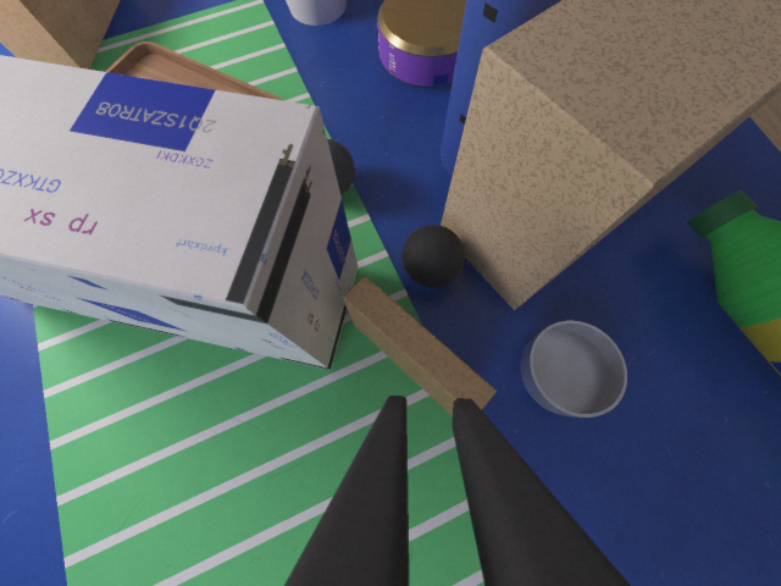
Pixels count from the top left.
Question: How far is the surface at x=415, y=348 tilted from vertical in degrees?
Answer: 90

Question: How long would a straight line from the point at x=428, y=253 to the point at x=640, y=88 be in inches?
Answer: 5

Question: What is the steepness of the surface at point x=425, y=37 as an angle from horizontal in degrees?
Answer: 0

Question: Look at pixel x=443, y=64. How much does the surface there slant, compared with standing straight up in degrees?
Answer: 0

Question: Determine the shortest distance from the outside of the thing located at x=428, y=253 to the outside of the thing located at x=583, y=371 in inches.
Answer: 2

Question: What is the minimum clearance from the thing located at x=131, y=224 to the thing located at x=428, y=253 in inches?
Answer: 1

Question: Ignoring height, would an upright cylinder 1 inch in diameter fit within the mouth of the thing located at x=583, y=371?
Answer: Yes.

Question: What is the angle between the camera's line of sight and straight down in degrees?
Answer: 19

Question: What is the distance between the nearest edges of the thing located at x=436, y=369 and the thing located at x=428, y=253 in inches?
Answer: 1

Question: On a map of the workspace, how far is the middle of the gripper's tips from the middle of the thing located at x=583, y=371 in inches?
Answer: 4

